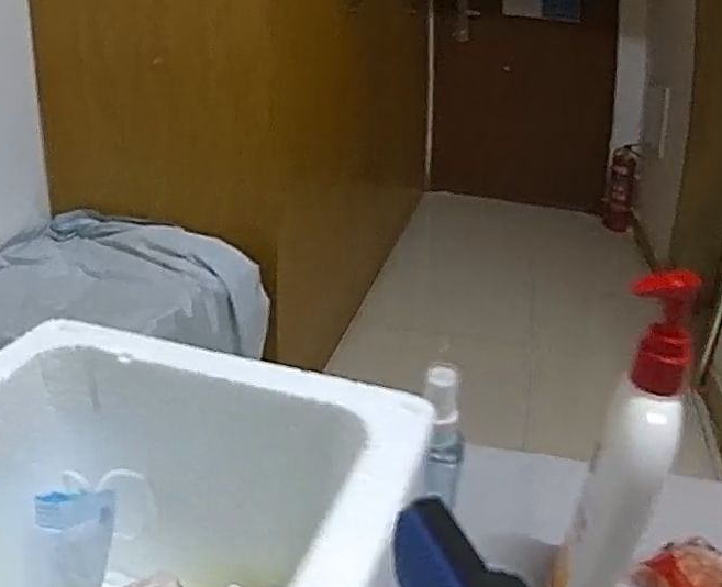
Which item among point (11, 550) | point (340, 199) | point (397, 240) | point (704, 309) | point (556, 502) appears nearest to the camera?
point (11, 550)

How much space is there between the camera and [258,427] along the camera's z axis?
256 mm

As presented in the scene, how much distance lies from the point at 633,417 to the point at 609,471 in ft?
0.091

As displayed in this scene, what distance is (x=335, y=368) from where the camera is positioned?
6.760 feet

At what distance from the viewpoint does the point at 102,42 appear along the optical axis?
132.9 cm

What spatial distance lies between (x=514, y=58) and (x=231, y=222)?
263.6cm

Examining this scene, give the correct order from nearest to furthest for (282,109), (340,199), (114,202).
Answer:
(282,109), (114,202), (340,199)

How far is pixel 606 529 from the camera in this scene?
29.7 centimetres

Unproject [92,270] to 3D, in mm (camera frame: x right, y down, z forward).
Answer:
(-545, -49, 1301)

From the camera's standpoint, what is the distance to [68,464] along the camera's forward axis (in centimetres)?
27.6

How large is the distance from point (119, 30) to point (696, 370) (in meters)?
2.026

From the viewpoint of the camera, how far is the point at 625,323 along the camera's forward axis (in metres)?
2.501

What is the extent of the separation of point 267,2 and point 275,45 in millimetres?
93

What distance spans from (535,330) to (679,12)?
157.5 cm

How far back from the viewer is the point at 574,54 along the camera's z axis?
3.428 meters

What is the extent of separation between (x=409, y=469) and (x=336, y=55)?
1696mm

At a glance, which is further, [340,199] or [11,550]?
[340,199]

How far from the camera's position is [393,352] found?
2.186 m

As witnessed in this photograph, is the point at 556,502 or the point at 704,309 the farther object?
the point at 704,309

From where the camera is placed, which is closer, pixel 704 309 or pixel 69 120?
pixel 69 120

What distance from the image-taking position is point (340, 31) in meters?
1.762

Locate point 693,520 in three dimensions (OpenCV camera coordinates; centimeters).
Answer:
(24.6, 15.1, 41.9)

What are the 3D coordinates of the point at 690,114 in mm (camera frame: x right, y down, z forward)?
(1377, -709, 2441)
